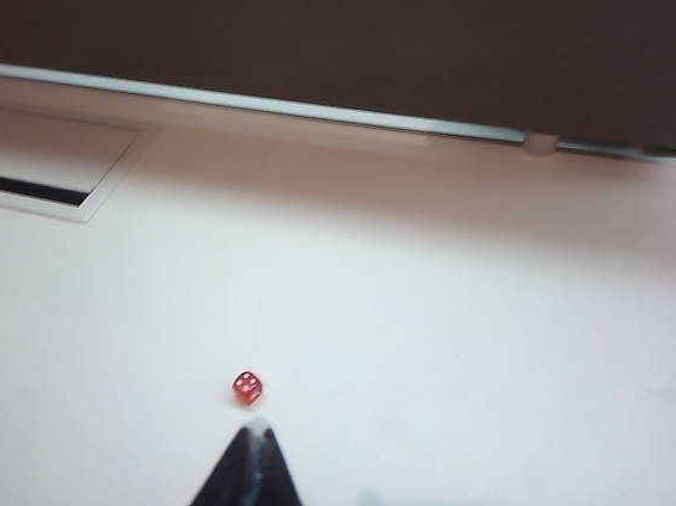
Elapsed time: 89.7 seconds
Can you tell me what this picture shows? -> A small red die sits on a whitish surface, with the dark tip of a gripper at the bottom and a dark area with a light edge across the top.
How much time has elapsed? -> The elapsed time is 89.7 seconds.
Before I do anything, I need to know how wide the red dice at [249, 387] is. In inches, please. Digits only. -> 0.6
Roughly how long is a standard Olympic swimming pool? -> A standard Olympic swimming pool is 50 metres long.
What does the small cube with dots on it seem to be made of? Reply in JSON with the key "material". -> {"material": "plastic"}
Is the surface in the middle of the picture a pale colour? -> Yes, it's pale.
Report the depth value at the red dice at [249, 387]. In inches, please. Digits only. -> 11.4
